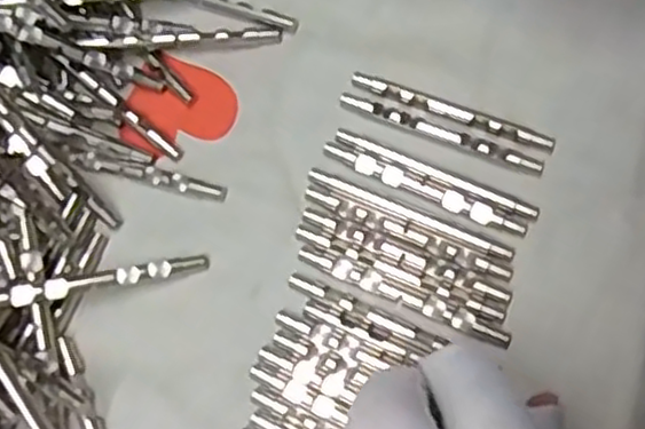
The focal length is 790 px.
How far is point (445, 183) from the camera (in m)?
0.25
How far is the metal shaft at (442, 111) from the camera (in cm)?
25.8
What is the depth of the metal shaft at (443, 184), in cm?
25.0
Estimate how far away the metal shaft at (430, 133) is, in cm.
25.5
